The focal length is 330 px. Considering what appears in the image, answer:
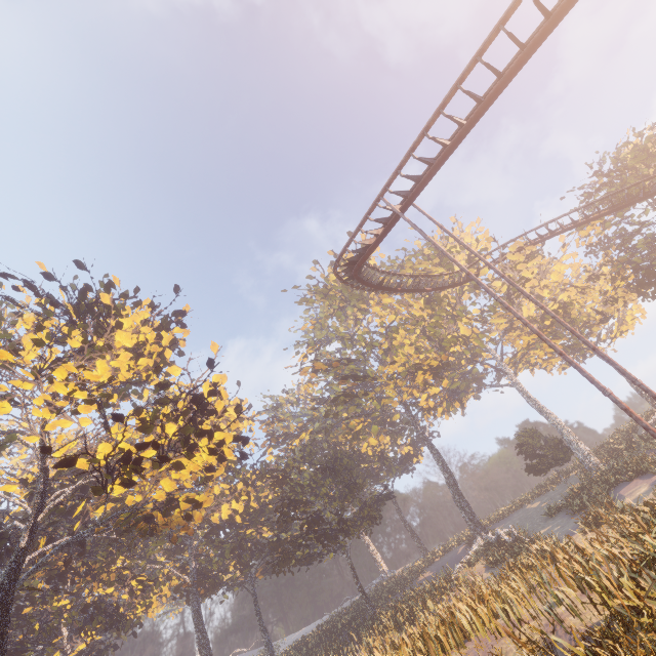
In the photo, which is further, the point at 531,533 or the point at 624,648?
the point at 531,533

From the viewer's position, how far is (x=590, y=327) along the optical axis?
116 feet

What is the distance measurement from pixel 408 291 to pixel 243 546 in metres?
35.0

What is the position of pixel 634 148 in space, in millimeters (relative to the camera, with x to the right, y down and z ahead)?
(26206, -15356, 28000)

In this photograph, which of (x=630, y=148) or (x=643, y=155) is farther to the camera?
(x=630, y=148)

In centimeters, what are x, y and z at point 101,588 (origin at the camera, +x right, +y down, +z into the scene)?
(-2075, 2395, 3011)

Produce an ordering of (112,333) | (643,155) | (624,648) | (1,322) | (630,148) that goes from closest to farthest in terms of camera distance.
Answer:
(624,648) < (1,322) < (112,333) < (643,155) < (630,148)

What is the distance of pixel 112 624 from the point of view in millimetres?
30016

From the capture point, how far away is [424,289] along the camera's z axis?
103 ft

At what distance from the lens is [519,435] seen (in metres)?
34.5

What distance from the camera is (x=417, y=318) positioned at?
1585 inches

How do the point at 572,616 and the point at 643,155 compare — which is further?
the point at 643,155

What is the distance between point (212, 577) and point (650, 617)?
4220cm

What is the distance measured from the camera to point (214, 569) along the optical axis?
37.2 meters

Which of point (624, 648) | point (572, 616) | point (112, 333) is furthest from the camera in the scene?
point (112, 333)

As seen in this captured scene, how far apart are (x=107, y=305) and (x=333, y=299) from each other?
3002cm

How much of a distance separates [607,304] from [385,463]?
110ft

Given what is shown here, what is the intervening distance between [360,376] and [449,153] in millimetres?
24165

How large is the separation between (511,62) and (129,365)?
31.3m

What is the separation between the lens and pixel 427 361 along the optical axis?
122 feet

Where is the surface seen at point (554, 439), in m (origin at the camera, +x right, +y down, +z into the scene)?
(22.29, 10.97, 32.34)

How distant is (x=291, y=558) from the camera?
112 feet

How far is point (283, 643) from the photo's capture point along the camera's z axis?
182ft
